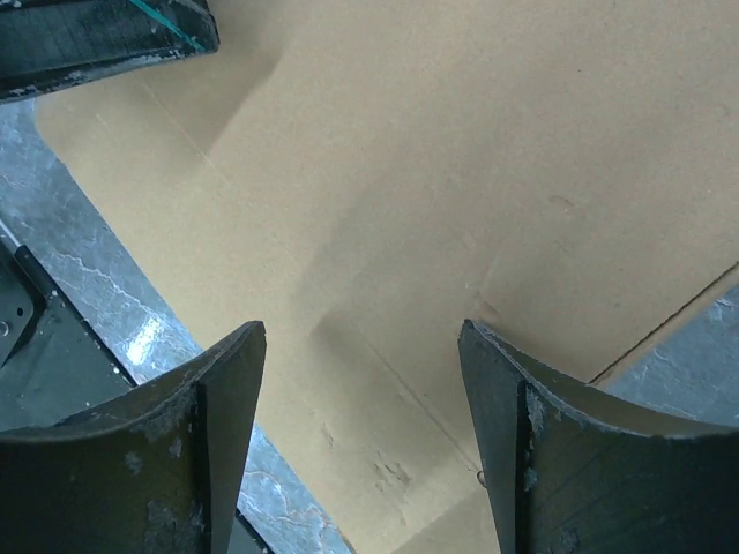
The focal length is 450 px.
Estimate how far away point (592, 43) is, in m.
0.138
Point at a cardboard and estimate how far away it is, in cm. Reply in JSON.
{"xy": [383, 172], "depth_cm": 16.3}
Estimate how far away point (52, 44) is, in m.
0.141
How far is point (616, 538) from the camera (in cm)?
6.4
